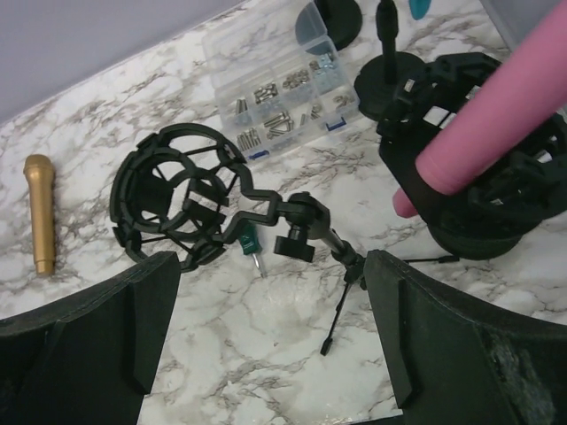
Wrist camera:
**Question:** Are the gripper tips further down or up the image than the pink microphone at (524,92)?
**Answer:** In the image, the gripper tips appear further down.

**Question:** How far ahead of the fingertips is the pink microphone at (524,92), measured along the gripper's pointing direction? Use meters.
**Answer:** 0.059m ahead.

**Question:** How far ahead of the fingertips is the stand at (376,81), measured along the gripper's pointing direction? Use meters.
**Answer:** 0.380m ahead.

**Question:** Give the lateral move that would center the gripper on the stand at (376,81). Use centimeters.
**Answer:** Estimate: 13.9cm to the right.

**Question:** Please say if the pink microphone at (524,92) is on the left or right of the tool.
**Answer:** Pretty sure it's right.

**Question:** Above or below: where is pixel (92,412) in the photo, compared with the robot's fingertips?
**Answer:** In the photo, pixel (92,412) is below the robot's fingertips.

